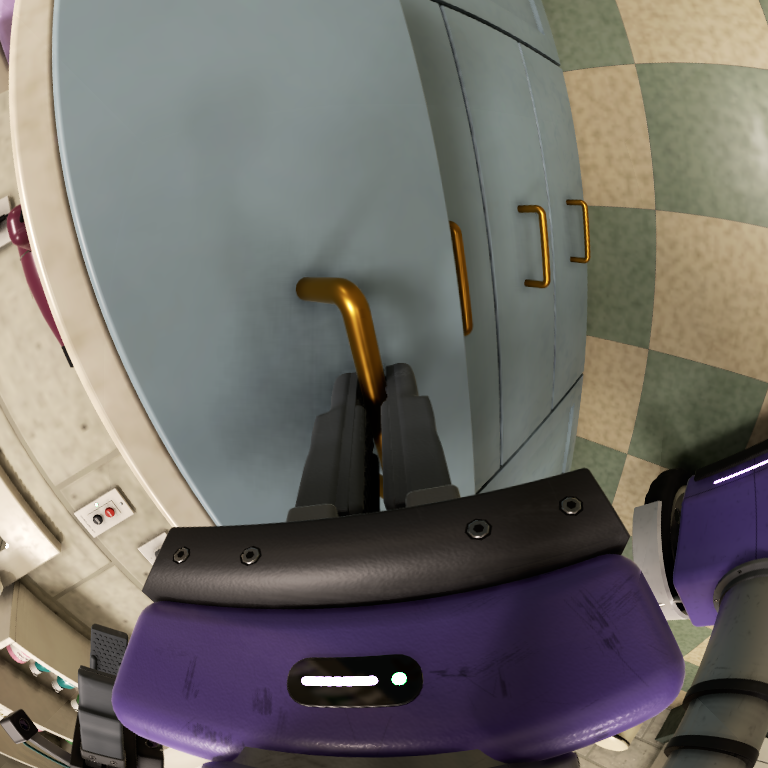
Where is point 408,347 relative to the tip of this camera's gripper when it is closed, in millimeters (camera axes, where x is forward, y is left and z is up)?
(35, -15, 25)

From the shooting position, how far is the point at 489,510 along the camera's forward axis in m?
0.060

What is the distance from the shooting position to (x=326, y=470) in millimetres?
94

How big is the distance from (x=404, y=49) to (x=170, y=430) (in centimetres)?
21.7

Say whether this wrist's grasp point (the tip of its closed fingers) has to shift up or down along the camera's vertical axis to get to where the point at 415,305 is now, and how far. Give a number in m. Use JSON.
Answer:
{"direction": "up", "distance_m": 0.047}

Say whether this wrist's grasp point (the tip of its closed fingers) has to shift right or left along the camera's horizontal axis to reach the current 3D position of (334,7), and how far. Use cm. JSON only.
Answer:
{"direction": "left", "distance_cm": 2.1}

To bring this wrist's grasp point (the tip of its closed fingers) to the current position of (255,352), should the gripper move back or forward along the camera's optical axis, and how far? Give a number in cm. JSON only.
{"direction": "back", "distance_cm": 2.0}

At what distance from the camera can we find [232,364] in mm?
128

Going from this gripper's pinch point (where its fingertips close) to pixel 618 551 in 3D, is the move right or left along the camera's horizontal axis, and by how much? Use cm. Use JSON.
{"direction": "right", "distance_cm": 4.3}

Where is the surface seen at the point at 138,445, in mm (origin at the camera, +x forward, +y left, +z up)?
(162, 135, -34)

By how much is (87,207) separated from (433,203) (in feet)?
0.528

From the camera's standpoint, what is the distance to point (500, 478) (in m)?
0.535

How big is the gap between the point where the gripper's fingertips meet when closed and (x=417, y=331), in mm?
53

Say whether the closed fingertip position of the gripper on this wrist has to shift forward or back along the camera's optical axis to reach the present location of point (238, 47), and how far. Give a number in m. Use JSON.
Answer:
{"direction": "back", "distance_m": 0.067}

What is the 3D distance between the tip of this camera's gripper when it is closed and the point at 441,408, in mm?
78

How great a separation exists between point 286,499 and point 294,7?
232mm

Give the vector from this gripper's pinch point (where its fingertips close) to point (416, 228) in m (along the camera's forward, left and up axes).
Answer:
(0.017, -0.019, 0.085)

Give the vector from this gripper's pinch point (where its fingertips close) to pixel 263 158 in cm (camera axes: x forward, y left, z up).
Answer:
(-4.2, 4.4, 9.1)

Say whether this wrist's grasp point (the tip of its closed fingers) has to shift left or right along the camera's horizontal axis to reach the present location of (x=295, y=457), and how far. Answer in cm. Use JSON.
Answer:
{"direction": "left", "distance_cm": 3.8}

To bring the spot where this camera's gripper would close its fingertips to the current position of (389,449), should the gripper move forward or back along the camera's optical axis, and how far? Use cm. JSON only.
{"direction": "back", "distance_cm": 5.5}
